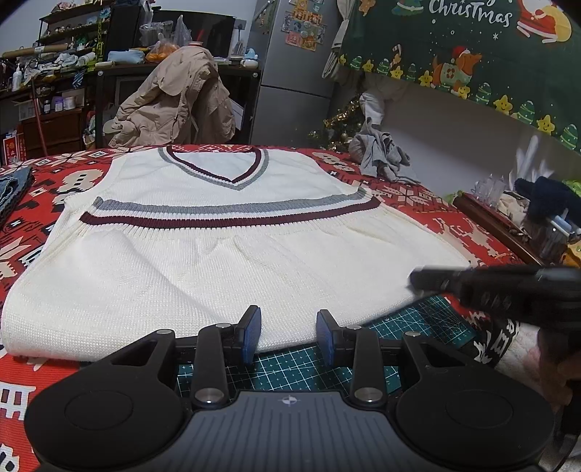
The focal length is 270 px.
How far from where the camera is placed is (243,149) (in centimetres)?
53.0

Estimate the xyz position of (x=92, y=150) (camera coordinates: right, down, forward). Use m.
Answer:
(-0.404, -0.211, 0.413)

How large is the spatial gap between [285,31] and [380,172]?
4.426ft

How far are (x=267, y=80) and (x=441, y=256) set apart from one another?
1.56m

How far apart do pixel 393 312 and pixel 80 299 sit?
9.30 inches

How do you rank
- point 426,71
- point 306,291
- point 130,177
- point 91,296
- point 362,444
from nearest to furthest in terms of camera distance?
point 362,444
point 91,296
point 306,291
point 130,177
point 426,71

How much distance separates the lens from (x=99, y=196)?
0.755ft

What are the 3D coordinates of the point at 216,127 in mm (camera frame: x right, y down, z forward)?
(-338, -580, 1122)

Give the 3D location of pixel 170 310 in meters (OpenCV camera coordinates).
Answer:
(-0.075, 0.036, 0.155)

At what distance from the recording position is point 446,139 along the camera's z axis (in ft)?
3.30

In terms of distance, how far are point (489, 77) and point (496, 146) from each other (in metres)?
0.28

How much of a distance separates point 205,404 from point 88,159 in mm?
511

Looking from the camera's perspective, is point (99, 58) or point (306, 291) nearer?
point (306, 291)

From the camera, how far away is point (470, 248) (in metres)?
0.35

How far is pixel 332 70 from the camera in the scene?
1.32 m

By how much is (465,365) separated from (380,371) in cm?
2.6

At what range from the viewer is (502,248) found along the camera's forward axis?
0.39 meters

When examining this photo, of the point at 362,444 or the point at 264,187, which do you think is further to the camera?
the point at 264,187

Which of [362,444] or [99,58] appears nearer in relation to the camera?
[362,444]

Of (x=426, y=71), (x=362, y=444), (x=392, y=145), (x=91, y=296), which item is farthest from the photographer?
(x=426, y=71)

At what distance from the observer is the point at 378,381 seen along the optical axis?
2.53 inches

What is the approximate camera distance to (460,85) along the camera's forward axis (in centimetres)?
73.5

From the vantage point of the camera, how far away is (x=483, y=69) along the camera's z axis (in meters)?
0.62
